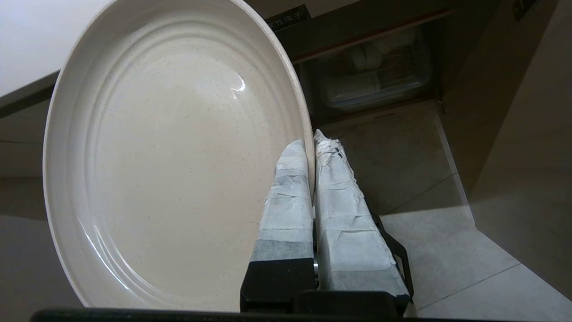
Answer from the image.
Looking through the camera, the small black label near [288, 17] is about 30.0 centimetres away.
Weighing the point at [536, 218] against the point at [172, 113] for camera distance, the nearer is the point at [172, 113].
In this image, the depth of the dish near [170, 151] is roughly 19.3 centimetres.
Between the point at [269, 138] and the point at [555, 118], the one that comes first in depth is the point at [269, 138].
